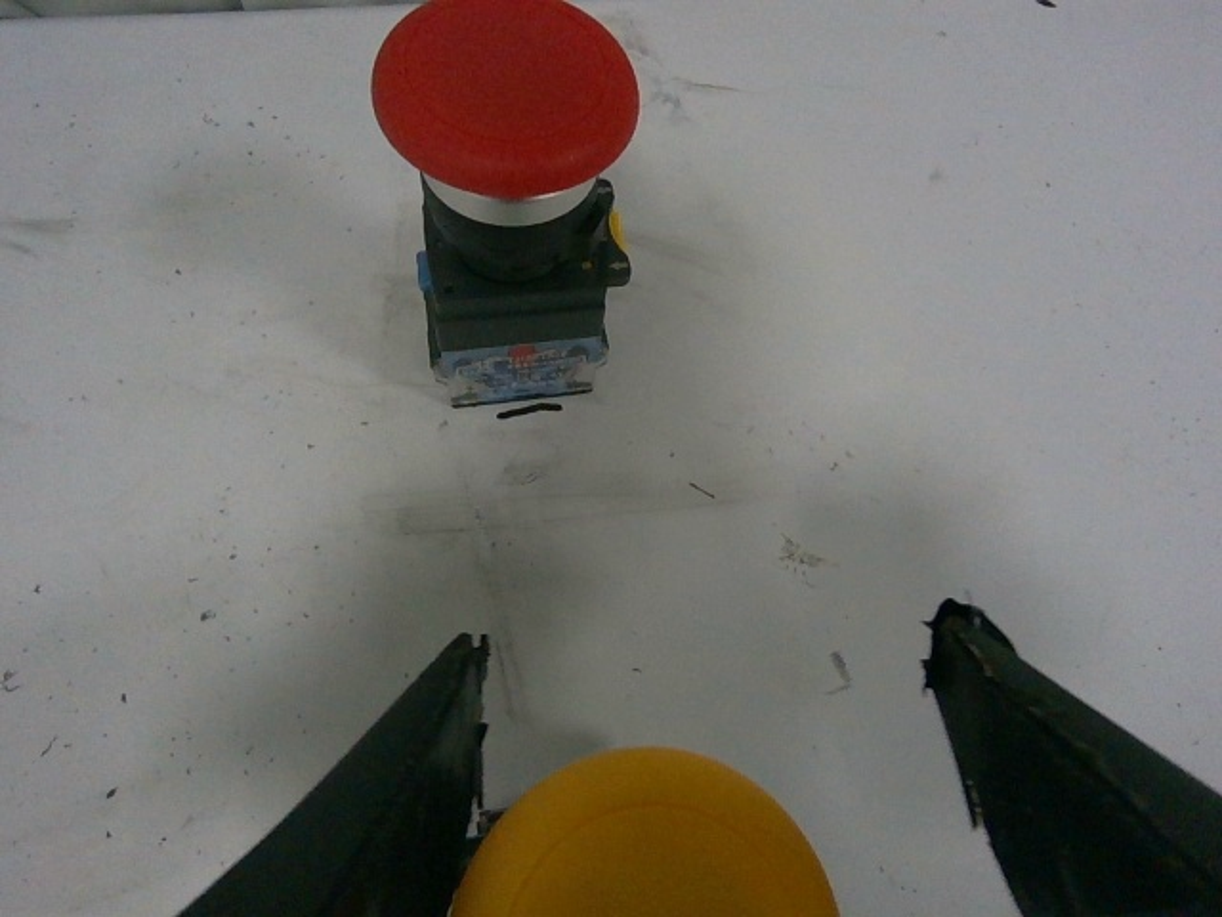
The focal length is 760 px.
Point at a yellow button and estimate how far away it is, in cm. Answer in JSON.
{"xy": [646, 841], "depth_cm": 7.2}
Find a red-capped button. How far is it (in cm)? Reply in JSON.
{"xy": [506, 98], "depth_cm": 10.9}
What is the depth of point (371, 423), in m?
0.166
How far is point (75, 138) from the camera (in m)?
0.186
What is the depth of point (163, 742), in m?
0.138
